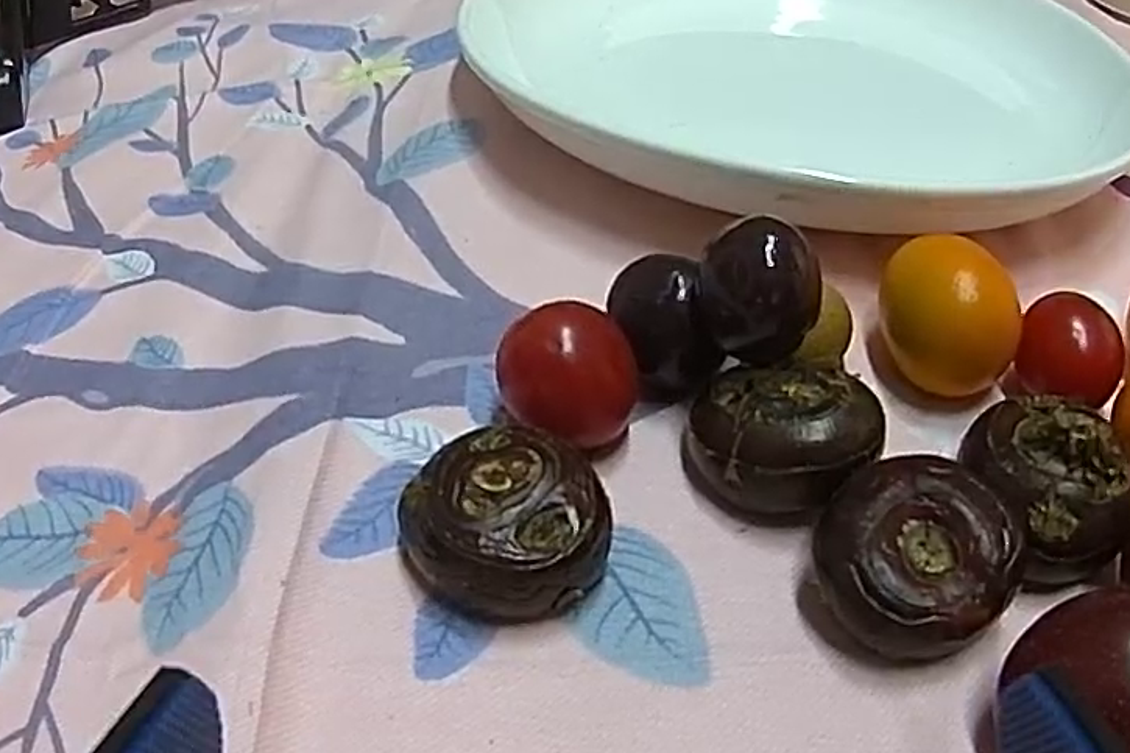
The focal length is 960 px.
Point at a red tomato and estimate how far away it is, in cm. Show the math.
Location: (566, 364)
Edges: (500, 341), (636, 397)
Apparent size = sqrt((636 - 500)^2 + (397 - 341)^2) = 147 px
Actual size ≈ 3.1 cm
Depth = focal length * actual size / apparent size = 960 * 3.1 / 147 = 20.2 cm
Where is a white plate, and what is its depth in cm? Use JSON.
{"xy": [739, 69], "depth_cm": 35.4}
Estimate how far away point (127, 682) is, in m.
0.17
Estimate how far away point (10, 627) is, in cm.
17.3
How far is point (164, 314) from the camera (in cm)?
25.2
